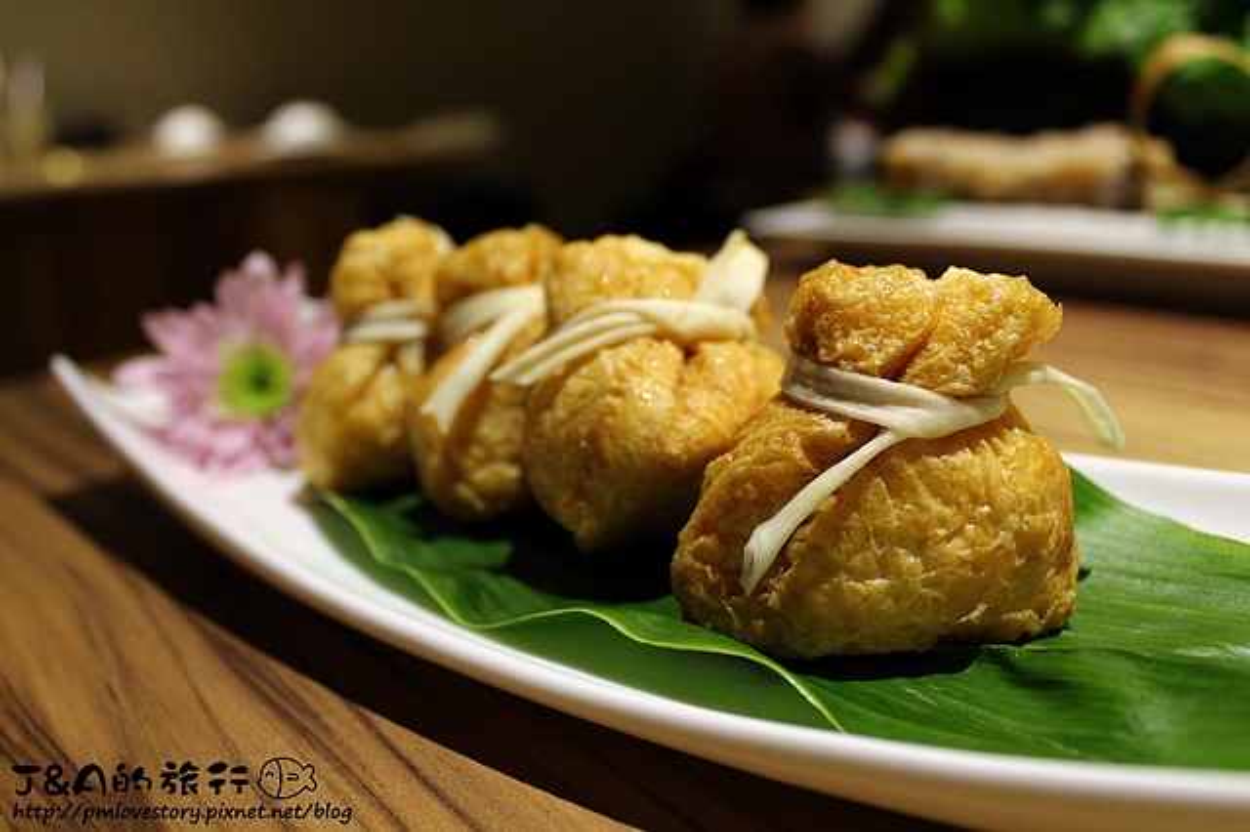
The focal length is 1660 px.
Give me the range from the camera to the fried tofu pouch at (907, 500). Roughly is fine.
Its depth is about 0.24 metres.
How far are the pink chrysanthemum flower at (235, 368) and the fried tofu pouch at (907, 500) from each other? Roughly is fine.
Around 0.19 metres.
If you measured from the camera, would pixel (90, 629) or the pink chrysanthemum flower be closer?
Pixel (90, 629) sits closer.
i need the depth for pixel (993, 526)
Roughly is fine.
It's 0.24 metres away.
Camera distance of pixel (747, 504)? Roughly is fine.
Approximately 0.25 metres.
how far between pixel (993, 526) and pixel (747, 504)
Roughly is fine.
That's roughly 0.04 metres.
Not the pixel distance, the real one: how far is pixel (90, 629) from pixel (807, 348)? Roughly is fine.
I get 0.14 metres.
Find the distance between pixel (807, 348) and the camera. Roughly is fine.
About 0.25 metres from the camera.
